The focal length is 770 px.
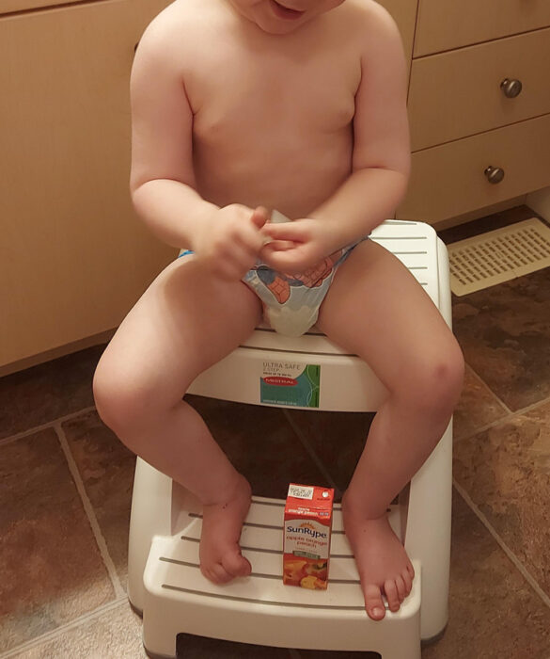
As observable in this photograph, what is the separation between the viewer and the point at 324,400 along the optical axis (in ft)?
2.79

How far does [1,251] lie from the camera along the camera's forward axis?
3.31 ft

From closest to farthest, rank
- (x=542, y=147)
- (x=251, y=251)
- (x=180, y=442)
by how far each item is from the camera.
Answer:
(x=251, y=251) → (x=180, y=442) → (x=542, y=147)

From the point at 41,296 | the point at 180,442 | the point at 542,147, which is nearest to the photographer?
the point at 180,442

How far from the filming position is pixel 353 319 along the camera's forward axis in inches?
31.4

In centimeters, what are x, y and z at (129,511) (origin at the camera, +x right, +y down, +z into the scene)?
(-20, 25, 104)

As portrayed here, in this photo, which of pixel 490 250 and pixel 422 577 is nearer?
pixel 422 577

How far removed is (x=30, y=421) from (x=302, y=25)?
0.72m

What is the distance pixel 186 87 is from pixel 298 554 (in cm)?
48

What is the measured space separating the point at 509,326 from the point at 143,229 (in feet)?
2.10

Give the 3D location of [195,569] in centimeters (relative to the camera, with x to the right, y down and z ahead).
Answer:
(-9, 26, 84)

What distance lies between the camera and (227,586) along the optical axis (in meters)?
0.82

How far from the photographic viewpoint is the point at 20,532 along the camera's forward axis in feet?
3.37

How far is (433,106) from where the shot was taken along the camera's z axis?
3.95 feet

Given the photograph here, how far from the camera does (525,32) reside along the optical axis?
120 cm

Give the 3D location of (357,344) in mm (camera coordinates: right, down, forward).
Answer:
(86, 15, 801)

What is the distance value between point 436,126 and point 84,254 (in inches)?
23.2

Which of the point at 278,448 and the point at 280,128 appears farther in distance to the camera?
the point at 278,448

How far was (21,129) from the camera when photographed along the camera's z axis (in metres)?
0.92

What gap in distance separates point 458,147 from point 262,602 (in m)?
0.82

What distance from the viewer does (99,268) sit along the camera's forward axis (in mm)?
1096

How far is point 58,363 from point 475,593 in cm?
73

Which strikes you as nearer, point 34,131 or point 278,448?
point 34,131
